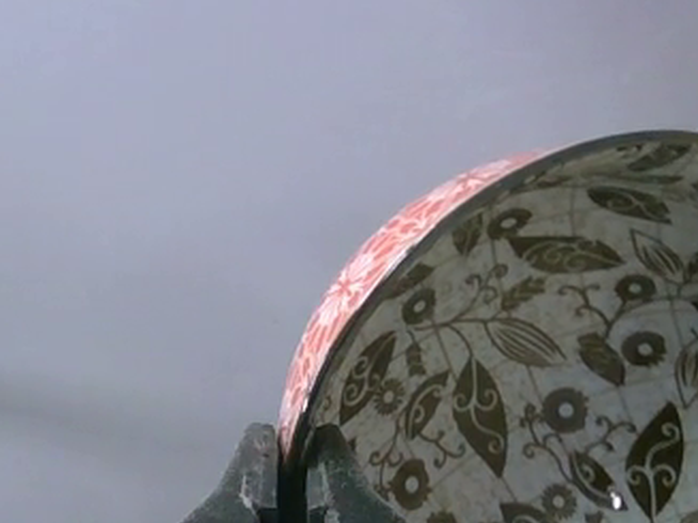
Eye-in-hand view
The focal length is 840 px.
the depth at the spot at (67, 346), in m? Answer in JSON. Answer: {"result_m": 0.680}
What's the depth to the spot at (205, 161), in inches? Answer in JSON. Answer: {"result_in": 24.6}
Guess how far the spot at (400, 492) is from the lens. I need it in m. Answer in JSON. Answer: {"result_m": 0.173}
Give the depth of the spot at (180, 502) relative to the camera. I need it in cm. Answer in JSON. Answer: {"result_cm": 74.3}
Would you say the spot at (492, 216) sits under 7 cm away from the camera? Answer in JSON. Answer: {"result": false}
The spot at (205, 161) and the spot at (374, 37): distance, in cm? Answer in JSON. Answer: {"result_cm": 14.9}
